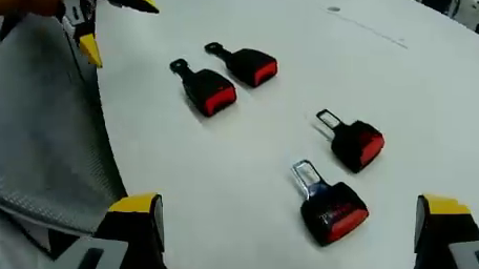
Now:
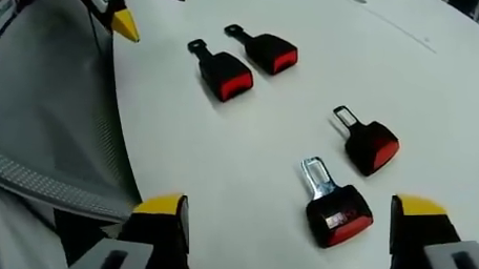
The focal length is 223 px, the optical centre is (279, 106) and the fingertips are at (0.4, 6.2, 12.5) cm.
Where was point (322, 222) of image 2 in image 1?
[319, 221]
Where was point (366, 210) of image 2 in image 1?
[360, 204]
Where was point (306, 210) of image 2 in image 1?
[301, 211]
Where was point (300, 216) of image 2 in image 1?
[296, 218]
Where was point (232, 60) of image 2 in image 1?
[214, 76]
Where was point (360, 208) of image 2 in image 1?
[355, 203]
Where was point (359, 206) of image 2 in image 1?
[353, 201]
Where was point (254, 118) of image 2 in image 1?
[240, 129]
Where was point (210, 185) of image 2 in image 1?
[201, 193]
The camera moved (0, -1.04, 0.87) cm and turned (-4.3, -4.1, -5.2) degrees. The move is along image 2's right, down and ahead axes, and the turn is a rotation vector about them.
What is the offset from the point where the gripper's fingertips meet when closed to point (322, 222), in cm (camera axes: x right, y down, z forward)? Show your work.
Same point in image 1: (319, 221)
Lens distortion: too large to triangulate
Depth by eye ≈ 17.0 cm
Right of the camera ≈ 3.7 cm
Down from the camera ≈ 9.9 cm
From the fingertips = (right, down, depth) − fingertips = (3.7, 9.9, 17.0) − (0.4, 6.2, 12.5) = (3.3, 3.7, 4.5) cm
Between the fingers? no
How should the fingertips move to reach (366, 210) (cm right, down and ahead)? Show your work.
Same point in image 1: (360, 204)
Lens distortion: too large to triangulate
Depth by eye ≈ 17.4 cm
Right of the camera ≈ 7.8 cm
Down from the camera ≈ 9.4 cm
From the fingertips = (right, down, depth) − fingertips = (7.8, 9.4, 17.4) − (0.4, 6.2, 12.5) = (7.4, 3.2, 4.9) cm
Between the fingers? no
